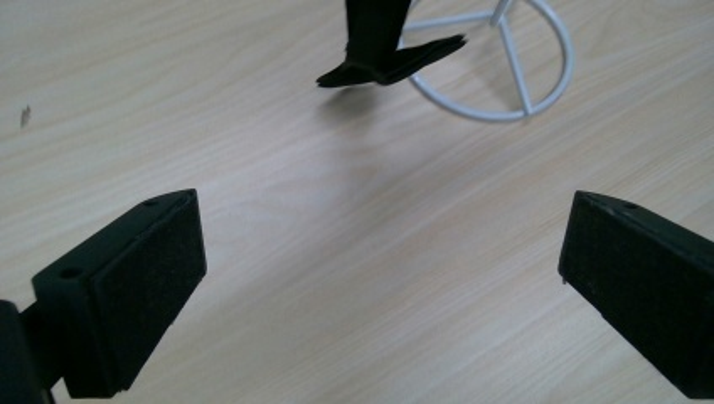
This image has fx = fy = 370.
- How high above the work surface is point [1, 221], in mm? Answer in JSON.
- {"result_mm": 0}
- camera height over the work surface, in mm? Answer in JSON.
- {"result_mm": 225}
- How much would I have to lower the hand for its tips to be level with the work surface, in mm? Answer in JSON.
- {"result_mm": 120}
